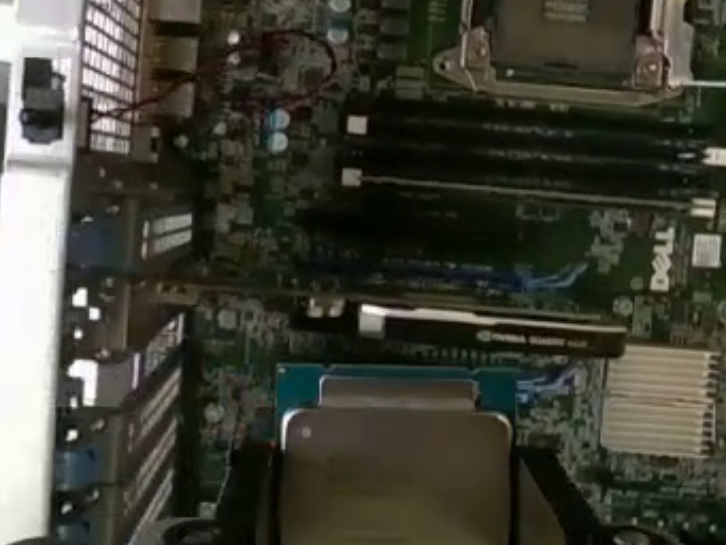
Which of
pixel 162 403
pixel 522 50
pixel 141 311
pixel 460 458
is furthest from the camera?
pixel 522 50

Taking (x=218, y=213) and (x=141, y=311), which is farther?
(x=218, y=213)

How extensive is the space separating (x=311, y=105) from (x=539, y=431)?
0.17 metres

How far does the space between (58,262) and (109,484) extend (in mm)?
79

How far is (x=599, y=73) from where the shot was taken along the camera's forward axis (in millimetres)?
342

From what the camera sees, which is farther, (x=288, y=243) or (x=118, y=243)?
(x=288, y=243)

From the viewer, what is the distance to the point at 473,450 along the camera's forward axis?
0.525ft

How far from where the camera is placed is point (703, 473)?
0.36m

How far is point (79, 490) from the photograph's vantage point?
0.771 ft

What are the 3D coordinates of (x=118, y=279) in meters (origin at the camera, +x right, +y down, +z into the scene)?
(-0.069, 0.002, 0.237)

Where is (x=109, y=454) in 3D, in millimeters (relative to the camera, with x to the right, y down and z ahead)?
(-72, 52, 240)

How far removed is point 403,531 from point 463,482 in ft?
0.05

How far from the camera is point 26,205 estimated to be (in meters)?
0.19

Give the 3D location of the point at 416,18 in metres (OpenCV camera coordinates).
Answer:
(0.022, -0.104, 0.338)

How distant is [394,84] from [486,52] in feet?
0.13

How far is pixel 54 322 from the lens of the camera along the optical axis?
19.6cm

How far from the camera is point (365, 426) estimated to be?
0.16m

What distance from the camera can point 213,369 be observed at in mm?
351

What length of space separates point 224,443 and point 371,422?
20.7 cm

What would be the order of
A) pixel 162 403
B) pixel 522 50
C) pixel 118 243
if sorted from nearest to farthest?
pixel 118 243, pixel 162 403, pixel 522 50

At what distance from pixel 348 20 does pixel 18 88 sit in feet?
0.57

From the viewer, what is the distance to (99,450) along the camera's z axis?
0.781 ft

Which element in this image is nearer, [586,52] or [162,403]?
[162,403]
